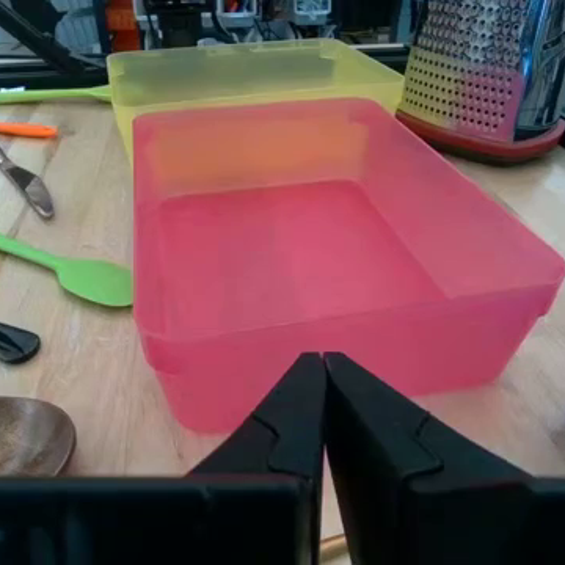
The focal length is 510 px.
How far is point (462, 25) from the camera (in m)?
0.436
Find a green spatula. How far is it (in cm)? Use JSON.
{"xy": [96, 280], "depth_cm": 32.7}
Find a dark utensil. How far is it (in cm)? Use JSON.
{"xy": [11, 344], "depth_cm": 27.5}
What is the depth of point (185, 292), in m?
0.319
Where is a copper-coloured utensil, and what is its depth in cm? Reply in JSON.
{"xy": [2, 437], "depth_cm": 21.7}
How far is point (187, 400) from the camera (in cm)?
21.2
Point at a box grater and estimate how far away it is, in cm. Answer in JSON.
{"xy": [490, 46], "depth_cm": 42.8}
